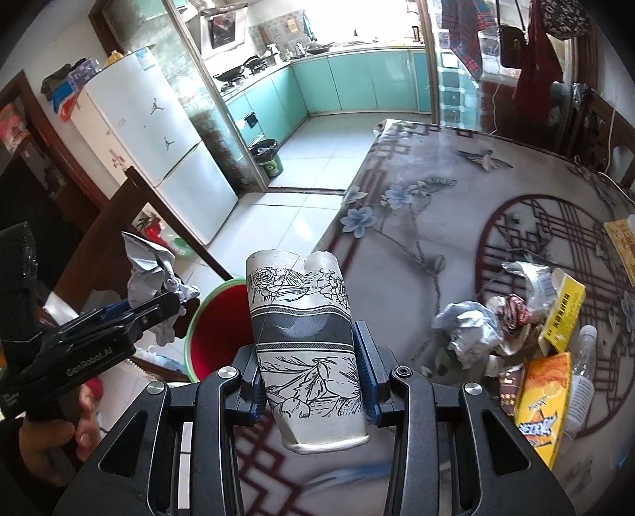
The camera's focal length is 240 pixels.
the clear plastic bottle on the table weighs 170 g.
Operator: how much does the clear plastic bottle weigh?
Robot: the clear plastic bottle weighs 170 g.
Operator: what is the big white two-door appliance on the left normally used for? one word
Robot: cooling
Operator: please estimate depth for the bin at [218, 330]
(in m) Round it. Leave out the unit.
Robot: 0.54
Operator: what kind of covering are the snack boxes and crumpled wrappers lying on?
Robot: a patterned tablecloth
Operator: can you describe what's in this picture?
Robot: a black gripper holds a white item with a black floral print beside a table with boxes, wrappers and a bottle on it, with a kitchen with teal cabinets in the background.
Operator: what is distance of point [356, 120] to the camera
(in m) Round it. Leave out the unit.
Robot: 2.24
